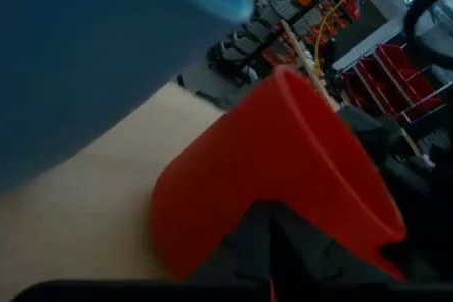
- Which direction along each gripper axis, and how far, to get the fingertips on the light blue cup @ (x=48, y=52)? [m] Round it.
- It needs 0.05 m left, 0.05 m up and 0.02 m back.
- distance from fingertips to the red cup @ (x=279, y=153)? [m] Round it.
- It's 0.02 m.
